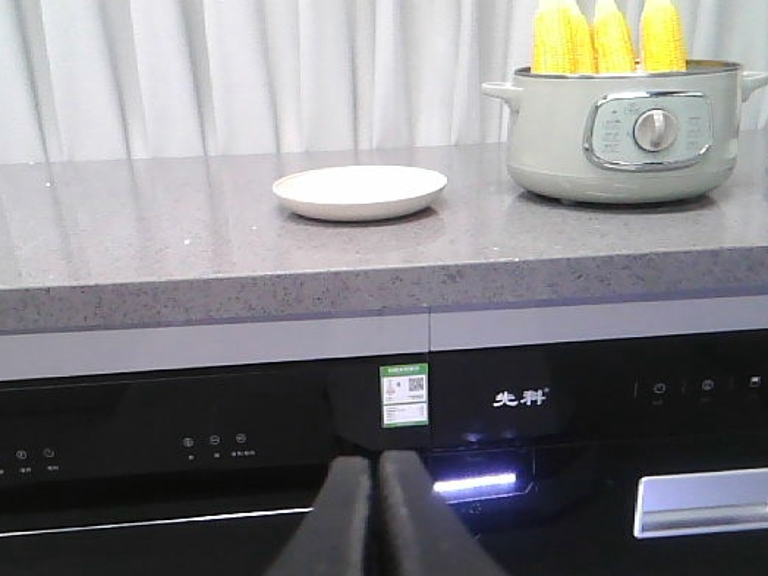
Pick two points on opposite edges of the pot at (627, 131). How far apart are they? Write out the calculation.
Real span ≈ 12.3 cm
Edges: (625, 75), (630, 202)
Span in the image = sqrt((630 - 625)^2 + (202 - 75)^2) = 127 px
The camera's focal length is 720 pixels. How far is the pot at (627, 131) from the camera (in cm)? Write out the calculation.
Distance = focal length * real span / span in the image = 720 * 12.3 / 127 = 69.7 cm
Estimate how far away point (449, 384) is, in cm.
67.9
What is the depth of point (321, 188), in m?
0.860
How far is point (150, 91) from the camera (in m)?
1.147
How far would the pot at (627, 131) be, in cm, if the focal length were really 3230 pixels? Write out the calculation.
Distance = focal length * real span / span in the image = 3230 * 12.3 / 127 = 312.8 cm
